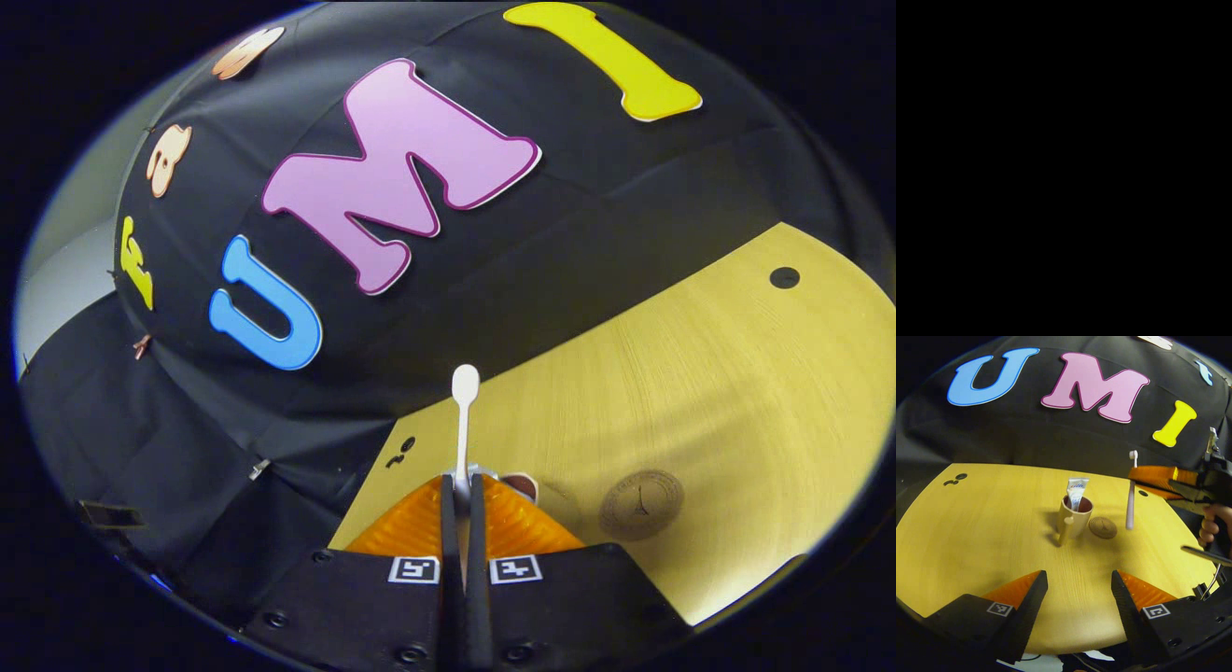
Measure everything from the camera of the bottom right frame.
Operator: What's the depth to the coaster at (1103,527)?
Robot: 43.3 cm
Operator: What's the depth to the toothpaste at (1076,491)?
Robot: 32.8 cm
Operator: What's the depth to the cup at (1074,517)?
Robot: 32.3 cm
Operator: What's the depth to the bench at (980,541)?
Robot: 31.2 cm
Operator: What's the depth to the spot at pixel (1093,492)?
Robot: 58.4 cm
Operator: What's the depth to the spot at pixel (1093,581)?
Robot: 28.7 cm
